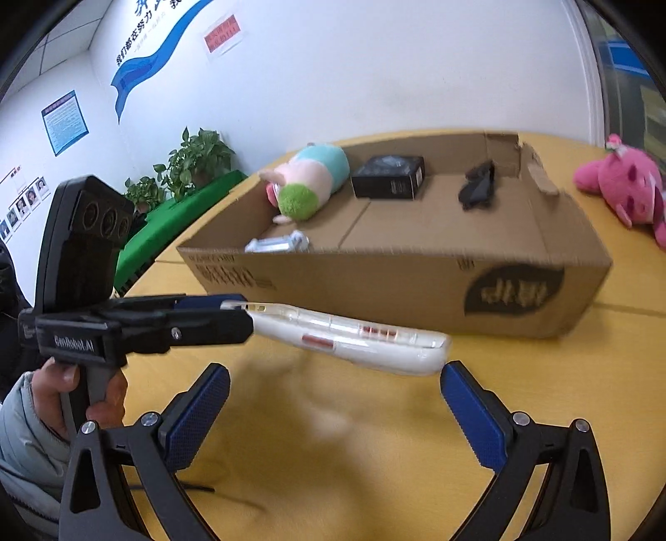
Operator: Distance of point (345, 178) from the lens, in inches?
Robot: 17.3
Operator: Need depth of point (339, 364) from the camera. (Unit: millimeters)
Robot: 208
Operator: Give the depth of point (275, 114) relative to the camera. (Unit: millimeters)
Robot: 925
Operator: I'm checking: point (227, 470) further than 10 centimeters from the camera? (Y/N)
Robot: Y
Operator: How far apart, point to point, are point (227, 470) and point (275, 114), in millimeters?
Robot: 1213
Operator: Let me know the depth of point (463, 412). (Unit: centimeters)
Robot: 8.5
